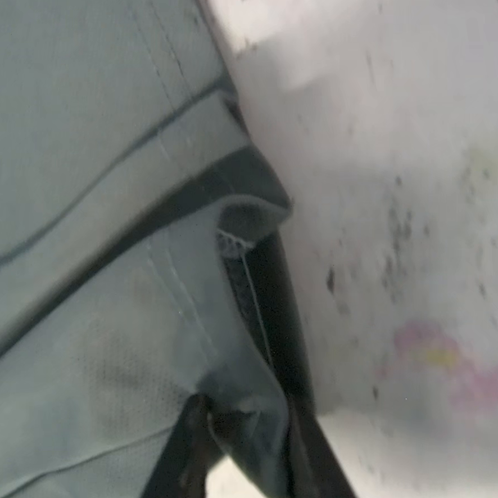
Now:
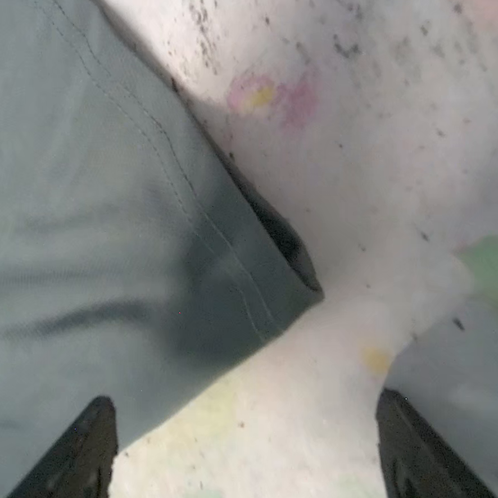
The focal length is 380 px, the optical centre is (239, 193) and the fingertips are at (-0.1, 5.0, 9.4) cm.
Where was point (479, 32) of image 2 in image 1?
out of view
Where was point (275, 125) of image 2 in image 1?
[443, 392]
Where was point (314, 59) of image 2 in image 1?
out of view
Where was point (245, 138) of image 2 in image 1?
[401, 384]
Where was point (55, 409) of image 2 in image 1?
out of view
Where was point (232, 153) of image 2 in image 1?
[377, 388]
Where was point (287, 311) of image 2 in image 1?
out of view
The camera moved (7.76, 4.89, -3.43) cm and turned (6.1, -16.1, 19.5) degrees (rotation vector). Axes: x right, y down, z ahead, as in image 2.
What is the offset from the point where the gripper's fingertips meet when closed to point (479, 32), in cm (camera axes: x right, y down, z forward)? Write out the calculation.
Same point in image 1: out of view, so can't triangulate
Depth: about 8.0 cm
Right of the camera: about 5.0 cm
Down from the camera: about -3.2 cm
From the fingertips = (right, down, depth) - fingertips = (5.0, -3.2, 8.0) - (-0.1, 5.0, 9.4) = (5.1, -8.2, -1.4) cm
Between the fingers? no
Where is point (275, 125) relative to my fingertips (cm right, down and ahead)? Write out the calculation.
Same point in image 1: (443, 392)
Lens distortion: small
With the camera's turn undone = (443, 392) rotated by (-6.1, 16.1, -19.5) degrees = (721, 379)
Parallax in x = 721 - 275 = 446 px
Pixels from centre = 721 - 239 = 482 px
Depth = (focal length * move right - pixels from centre * move ahead) / parallax = (380 * 7.76 - 482 * (-3.43)) / 446 = (2948.8 - (-1653.26)) / 446 = 4602.06 / 446 = 10.3 cm
Right of the camera = (x - centre x) * depth / focal length = (275 - 239) * 10.3 / 380 = 1.0 cm
Down from the camera = (y - centre y) * depth / focal length = (125 - 193) * 10.3 / 380 = -1.8 cm
From the fingertips = (right, down, depth) - fingertips = (1.0, -1.8, 10.3) - (-0.1, 5.0, 9.4) = (1.1, -6.8, 0.9) cm
Between the fingers? no
